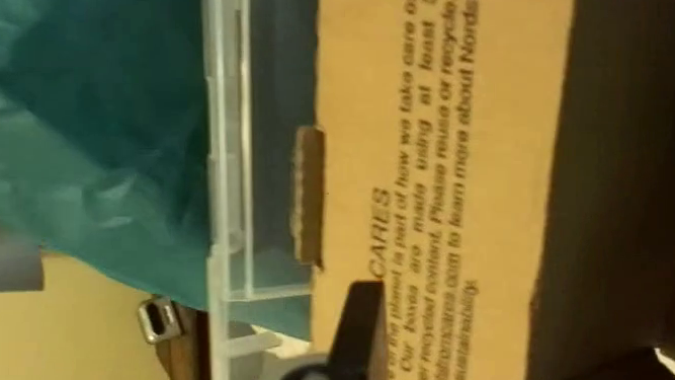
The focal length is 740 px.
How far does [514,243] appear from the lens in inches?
8.05

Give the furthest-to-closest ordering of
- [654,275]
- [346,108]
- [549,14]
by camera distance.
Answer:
[654,275], [346,108], [549,14]

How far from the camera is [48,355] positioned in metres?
2.196

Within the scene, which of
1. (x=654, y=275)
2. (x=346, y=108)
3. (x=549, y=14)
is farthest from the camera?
(x=654, y=275)

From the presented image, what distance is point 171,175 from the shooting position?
1.118 ft

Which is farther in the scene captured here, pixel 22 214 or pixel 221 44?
pixel 22 214

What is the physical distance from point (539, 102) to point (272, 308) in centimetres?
19.8

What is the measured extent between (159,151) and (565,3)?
20.8 centimetres

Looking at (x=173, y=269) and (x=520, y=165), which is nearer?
(x=520, y=165)

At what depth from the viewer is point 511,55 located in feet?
0.627

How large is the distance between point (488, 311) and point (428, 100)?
0.065m

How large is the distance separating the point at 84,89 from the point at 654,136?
0.227 m

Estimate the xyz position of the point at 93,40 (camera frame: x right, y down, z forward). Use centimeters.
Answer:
(-9.4, -5.9, 31.3)

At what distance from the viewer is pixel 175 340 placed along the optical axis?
2045 mm

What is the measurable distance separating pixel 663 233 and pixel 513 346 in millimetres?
138

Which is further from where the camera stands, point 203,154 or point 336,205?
point 203,154

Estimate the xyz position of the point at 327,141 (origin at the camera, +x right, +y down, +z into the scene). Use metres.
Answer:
(-0.003, -0.016, 0.256)

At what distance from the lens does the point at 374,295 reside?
146 mm

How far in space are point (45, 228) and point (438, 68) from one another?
0.235 m

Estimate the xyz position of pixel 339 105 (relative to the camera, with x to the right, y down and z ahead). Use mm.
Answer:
(1, -28, 247)

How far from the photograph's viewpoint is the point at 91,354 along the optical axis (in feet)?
7.438

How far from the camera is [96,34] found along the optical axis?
0.313m

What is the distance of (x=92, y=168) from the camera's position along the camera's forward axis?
33.6 centimetres
